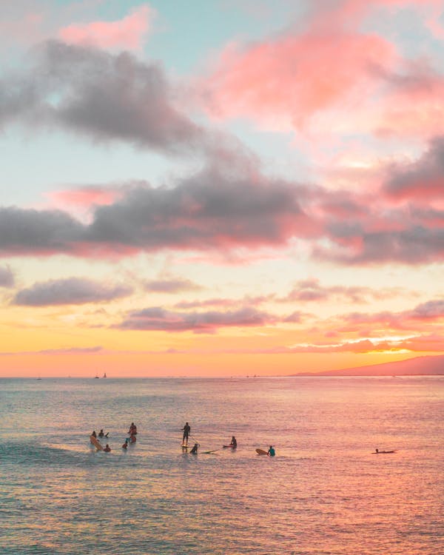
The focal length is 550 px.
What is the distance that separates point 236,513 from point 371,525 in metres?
9.69

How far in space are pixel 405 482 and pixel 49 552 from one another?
3412 centimetres

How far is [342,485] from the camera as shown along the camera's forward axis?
5044 cm

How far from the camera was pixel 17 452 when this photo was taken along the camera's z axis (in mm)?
69562

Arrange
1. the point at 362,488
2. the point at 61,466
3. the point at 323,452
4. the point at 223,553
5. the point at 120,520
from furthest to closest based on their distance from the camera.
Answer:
1. the point at 323,452
2. the point at 61,466
3. the point at 362,488
4. the point at 120,520
5. the point at 223,553

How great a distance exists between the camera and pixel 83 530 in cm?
3653

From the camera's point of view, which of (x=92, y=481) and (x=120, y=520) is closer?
(x=120, y=520)

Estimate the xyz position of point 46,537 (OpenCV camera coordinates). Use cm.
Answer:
(-1111, 1651, 3512)

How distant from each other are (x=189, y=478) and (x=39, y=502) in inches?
596

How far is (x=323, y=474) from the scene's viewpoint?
2173 inches

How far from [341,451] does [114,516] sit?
4004 cm

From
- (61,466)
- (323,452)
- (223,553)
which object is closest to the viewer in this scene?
(223,553)

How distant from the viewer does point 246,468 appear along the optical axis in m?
59.1

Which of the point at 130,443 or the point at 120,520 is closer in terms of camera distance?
the point at 120,520

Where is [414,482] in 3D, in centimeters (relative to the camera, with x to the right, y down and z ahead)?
(1831, 1951, 5275)

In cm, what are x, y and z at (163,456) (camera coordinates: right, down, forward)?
(-713, 2193, 6788)

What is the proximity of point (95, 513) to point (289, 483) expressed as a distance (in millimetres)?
19030

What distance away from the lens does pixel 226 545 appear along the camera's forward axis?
3409cm

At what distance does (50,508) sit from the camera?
138ft

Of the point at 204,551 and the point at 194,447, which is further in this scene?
the point at 194,447

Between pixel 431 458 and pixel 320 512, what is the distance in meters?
31.6

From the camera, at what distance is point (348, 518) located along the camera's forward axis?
39875mm

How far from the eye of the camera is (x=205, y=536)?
3581 centimetres
